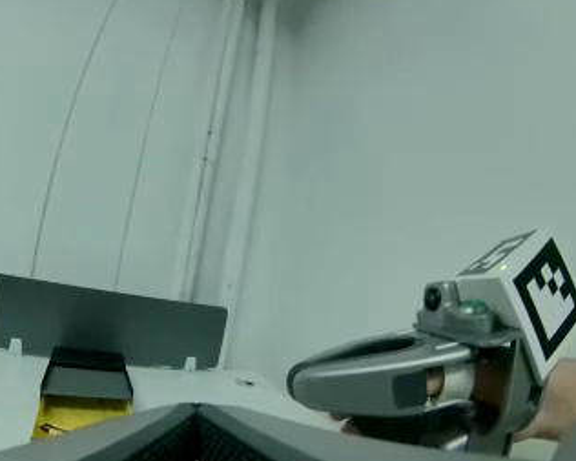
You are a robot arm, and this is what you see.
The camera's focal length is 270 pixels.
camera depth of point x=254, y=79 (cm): 131.4
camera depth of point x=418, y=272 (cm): 85.7
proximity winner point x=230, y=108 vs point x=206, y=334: point x=206, y=334
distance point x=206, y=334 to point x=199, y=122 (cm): 84.9
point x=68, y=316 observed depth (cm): 62.6
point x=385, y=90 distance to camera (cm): 112.9
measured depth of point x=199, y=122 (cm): 107.3
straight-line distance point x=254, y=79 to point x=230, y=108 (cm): 22.1
